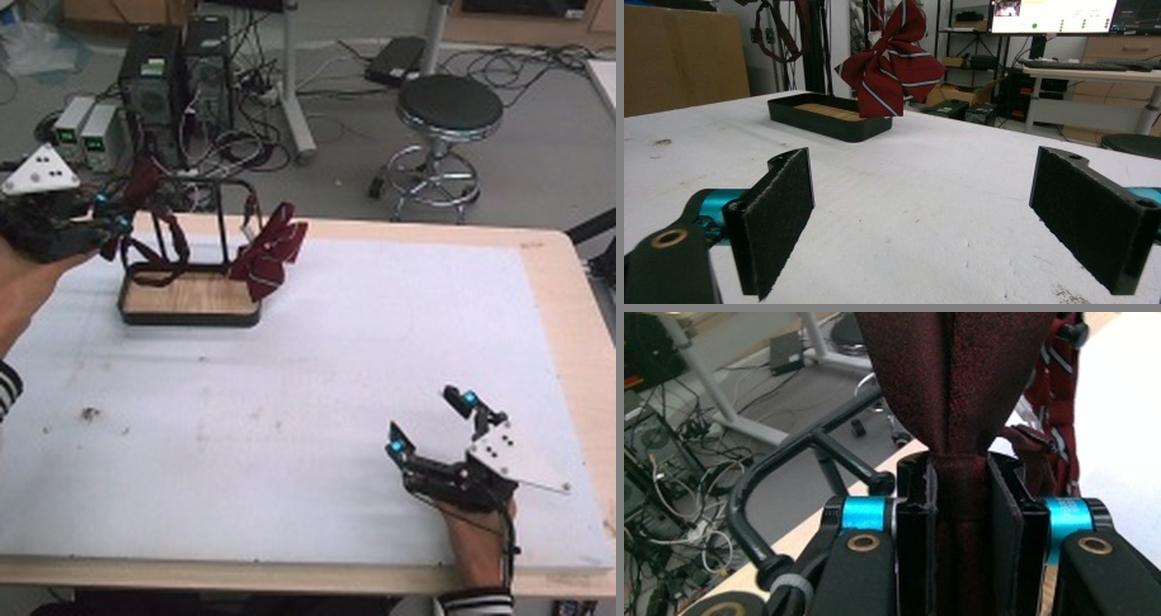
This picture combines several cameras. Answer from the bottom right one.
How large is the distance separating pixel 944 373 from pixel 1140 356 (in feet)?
1.652

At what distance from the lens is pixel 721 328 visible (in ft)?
5.290

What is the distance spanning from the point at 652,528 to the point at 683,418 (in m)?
0.853

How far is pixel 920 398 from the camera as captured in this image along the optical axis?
90mm

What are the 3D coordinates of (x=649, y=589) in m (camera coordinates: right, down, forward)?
(-0.777, 0.402, 1.263)

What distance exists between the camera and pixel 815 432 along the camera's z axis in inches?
6.75

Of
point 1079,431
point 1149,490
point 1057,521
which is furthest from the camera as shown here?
point 1079,431

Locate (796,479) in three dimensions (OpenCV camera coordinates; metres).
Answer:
(-0.369, 0.062, 1.505)

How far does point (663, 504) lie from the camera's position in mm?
1326

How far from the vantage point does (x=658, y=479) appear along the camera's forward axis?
134.3cm

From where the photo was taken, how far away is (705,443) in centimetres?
177.9

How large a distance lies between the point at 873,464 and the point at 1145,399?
1.096m

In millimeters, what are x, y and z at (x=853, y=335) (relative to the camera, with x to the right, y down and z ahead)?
(-123, -420, 1248)

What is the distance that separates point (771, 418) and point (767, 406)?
0.121m

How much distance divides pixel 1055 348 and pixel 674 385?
2585mm

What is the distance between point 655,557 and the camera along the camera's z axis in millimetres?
1313

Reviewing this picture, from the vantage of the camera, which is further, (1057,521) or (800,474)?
(800,474)

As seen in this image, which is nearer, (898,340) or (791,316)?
(898,340)

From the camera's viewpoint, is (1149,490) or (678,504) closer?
(1149,490)

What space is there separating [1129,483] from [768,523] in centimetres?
124.5

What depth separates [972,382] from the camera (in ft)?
0.286

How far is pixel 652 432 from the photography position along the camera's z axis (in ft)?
4.555

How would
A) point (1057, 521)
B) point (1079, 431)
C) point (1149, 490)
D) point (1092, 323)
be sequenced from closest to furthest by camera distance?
point (1057, 521) < point (1149, 490) < point (1079, 431) < point (1092, 323)
